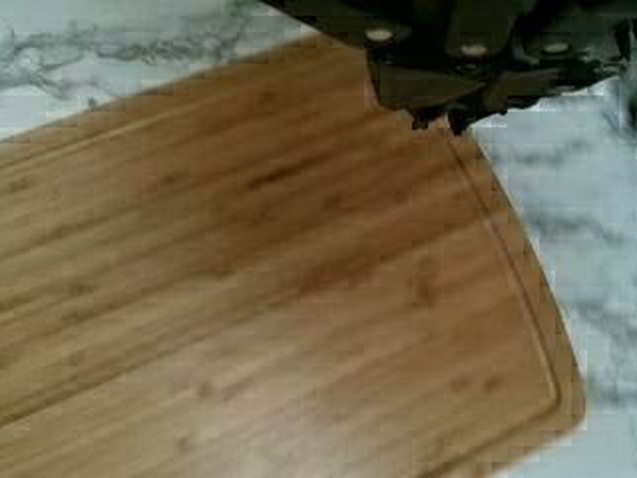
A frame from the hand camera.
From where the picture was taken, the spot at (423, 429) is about 14 in away.
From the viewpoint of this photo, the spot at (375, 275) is 15 in away.
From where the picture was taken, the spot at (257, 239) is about 15 in away.
